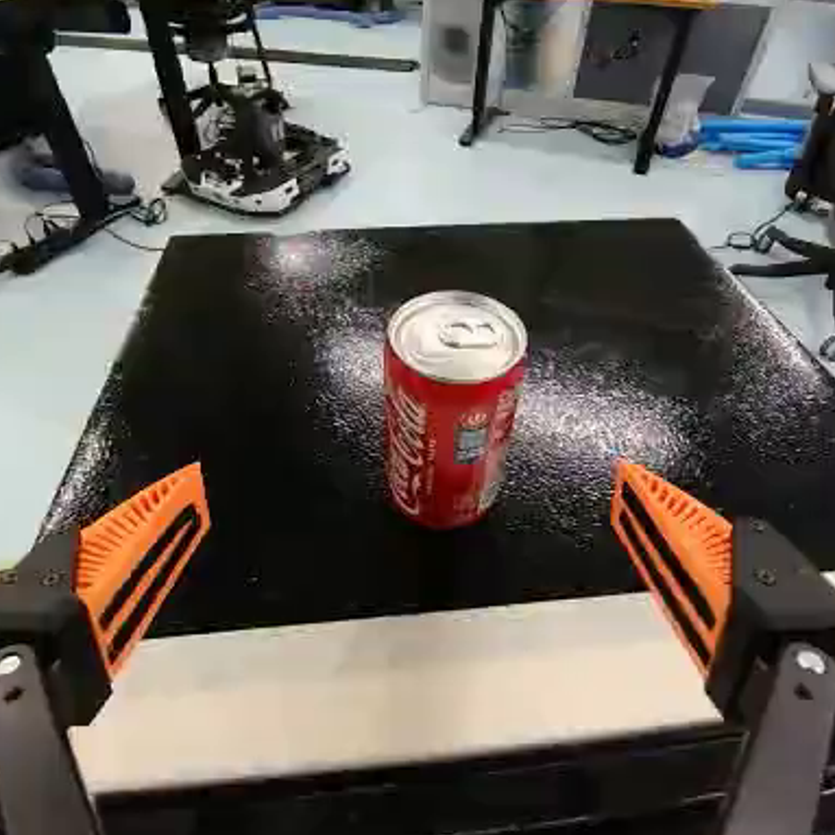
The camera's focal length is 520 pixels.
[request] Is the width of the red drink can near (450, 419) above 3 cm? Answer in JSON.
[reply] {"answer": true}
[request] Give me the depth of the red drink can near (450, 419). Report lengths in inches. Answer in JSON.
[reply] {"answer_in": 8.0}
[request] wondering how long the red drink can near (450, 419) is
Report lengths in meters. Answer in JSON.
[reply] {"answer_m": 0.112}
